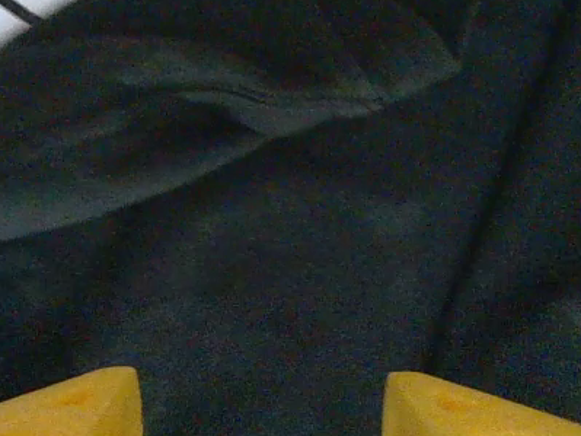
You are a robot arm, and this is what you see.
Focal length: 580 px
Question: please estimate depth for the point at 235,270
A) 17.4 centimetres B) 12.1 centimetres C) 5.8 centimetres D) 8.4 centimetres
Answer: A

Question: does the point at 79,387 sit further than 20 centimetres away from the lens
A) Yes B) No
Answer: B

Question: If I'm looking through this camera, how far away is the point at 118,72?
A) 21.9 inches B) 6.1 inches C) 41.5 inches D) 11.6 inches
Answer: B

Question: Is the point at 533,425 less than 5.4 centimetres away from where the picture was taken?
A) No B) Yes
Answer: A

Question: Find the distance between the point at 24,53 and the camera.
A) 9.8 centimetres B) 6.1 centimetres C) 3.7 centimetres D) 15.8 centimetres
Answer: D

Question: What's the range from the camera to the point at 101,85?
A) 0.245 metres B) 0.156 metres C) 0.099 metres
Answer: B

